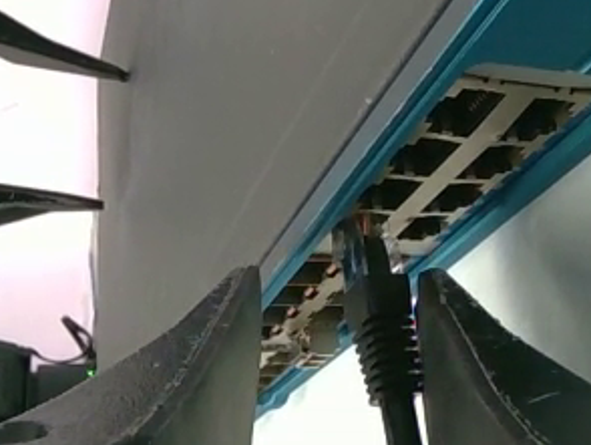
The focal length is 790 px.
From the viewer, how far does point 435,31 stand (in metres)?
0.10

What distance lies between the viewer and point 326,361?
0.799ft

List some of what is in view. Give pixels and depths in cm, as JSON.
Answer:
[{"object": "black plug", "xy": [376, 307], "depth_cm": 14.1}]

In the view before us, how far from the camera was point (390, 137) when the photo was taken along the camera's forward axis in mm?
116

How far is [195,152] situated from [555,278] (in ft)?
0.42

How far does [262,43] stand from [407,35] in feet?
0.23

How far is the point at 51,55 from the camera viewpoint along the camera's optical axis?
39.4 centimetres

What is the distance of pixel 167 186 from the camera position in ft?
0.93

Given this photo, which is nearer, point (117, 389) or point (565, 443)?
point (565, 443)

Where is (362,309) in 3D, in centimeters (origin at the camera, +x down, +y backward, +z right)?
(1.6, -14.3, 1.2)

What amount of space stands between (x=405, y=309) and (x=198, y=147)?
0.367 ft

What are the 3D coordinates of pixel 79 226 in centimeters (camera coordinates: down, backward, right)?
(0.4, -106.0, -28.4)

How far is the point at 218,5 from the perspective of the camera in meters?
0.21

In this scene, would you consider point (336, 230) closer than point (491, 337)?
No

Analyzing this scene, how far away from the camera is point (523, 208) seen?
0.492 ft

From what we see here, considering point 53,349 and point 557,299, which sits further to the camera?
point 53,349

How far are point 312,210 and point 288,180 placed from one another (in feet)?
0.05

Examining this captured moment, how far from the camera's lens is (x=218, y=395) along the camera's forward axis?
0.09 m
